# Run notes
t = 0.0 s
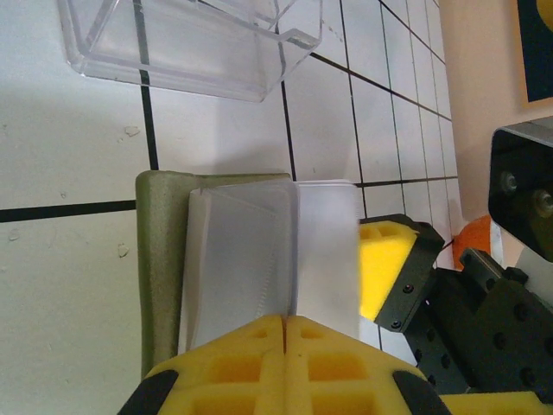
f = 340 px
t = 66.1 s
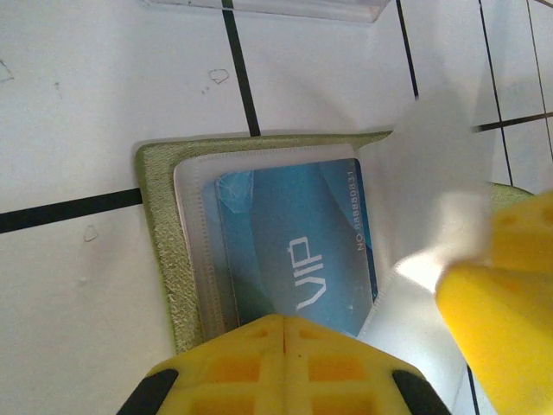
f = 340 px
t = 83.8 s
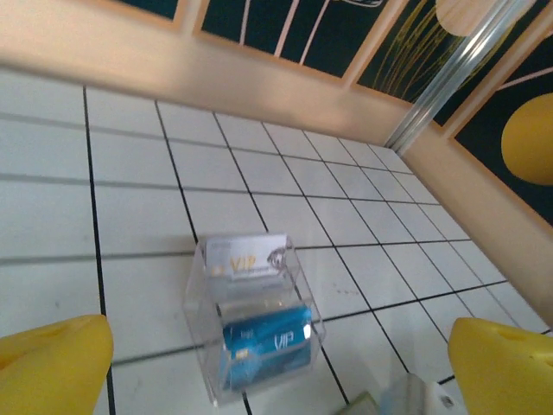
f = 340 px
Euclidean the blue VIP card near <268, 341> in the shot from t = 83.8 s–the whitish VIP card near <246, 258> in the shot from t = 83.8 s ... 75mm
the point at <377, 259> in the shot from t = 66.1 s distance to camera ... 128mm
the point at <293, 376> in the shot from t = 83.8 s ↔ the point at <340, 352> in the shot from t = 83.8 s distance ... 69mm
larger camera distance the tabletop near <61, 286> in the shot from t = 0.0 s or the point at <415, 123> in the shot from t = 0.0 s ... The point at <415, 123> in the shot from t = 0.0 s
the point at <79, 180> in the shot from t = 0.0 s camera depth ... 121mm
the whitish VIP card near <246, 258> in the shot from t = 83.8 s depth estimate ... 314mm
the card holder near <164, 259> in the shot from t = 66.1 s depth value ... 85mm
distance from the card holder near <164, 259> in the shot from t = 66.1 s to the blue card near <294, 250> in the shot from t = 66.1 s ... 36mm
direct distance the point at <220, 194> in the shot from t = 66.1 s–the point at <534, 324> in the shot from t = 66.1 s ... 76mm
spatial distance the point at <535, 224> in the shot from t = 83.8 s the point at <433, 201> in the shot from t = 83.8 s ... 189mm
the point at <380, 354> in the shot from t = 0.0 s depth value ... 70mm
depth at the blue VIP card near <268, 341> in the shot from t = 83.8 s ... 288mm
